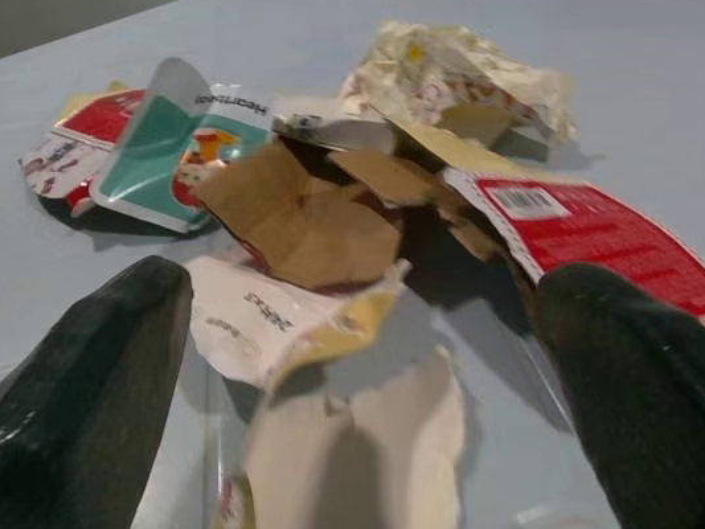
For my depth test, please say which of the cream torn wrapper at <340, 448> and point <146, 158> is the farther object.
Point <146, 158> is the more distant one.
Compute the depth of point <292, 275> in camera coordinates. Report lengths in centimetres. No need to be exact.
The depth is 21 centimetres.
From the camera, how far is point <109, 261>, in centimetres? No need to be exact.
Estimated at 24 centimetres.
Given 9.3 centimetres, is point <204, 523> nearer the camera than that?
nope
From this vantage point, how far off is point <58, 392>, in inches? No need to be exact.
2 inches from the camera.
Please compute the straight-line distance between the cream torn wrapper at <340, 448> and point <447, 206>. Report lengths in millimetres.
~97 millimetres
